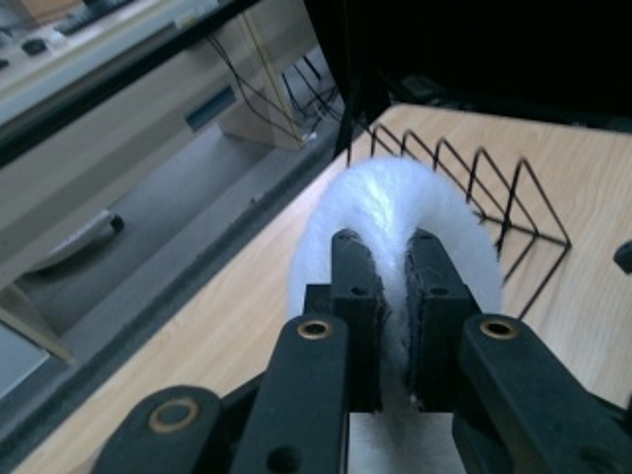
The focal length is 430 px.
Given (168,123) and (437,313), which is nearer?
(437,313)

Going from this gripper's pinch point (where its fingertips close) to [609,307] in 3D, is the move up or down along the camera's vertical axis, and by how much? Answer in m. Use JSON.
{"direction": "down", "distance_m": 0.055}

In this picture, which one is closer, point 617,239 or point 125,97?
point 617,239

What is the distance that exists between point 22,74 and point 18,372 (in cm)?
85.4

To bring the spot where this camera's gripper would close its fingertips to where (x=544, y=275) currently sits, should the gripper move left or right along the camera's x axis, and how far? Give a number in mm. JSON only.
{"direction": "right", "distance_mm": 207}

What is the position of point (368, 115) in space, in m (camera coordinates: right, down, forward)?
(0.196, -0.451, 1.586)

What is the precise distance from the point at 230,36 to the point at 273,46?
209mm

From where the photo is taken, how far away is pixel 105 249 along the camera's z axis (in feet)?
5.80

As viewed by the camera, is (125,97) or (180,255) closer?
(125,97)

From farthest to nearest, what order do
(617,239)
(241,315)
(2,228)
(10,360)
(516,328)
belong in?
(10,360) → (2,228) → (241,315) → (617,239) → (516,328)

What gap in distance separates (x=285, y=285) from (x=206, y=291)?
4.30 inches

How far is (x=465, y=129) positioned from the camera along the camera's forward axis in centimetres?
60.7

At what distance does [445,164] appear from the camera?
56.6 centimetres

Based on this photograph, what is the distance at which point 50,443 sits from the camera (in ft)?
1.53

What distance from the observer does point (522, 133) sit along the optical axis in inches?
22.01

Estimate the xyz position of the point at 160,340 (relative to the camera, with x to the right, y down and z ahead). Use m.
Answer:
(-0.183, 0.123, 0.518)

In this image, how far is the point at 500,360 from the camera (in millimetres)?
61

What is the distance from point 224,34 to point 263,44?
0.606 ft

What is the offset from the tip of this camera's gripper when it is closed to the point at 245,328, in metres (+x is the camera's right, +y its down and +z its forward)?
(-0.094, 0.096, 0.373)

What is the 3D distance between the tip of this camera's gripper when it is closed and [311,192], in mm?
511

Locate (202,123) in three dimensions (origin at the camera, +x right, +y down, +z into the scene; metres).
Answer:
(-0.391, -0.393, 1.506)

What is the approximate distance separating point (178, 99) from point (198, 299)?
1.07 metres

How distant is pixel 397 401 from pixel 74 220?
4.680 feet

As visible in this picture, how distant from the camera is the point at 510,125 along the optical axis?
0.58 metres

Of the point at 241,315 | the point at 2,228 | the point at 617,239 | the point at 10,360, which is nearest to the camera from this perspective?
the point at 617,239

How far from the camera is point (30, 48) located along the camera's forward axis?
4.078 ft

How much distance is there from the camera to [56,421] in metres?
1.25
